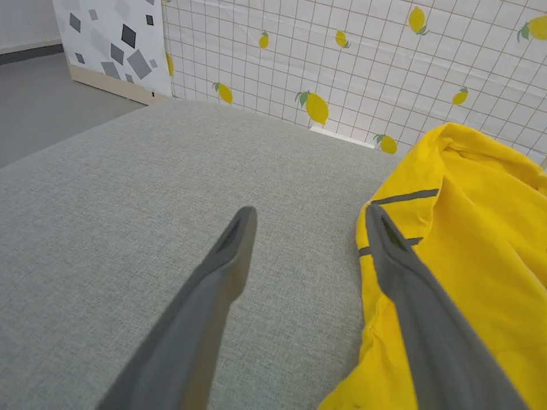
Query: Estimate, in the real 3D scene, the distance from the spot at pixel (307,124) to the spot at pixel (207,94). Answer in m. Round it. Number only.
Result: 0.39
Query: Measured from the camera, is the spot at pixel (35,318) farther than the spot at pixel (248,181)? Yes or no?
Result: no
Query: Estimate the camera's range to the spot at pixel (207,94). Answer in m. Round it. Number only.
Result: 1.04
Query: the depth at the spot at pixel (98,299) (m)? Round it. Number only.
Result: 0.20
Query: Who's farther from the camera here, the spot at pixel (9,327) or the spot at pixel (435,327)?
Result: spot at pixel (9,327)
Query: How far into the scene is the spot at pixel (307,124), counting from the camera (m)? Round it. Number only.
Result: 0.94
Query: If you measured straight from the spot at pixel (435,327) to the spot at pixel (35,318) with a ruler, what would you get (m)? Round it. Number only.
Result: 0.23
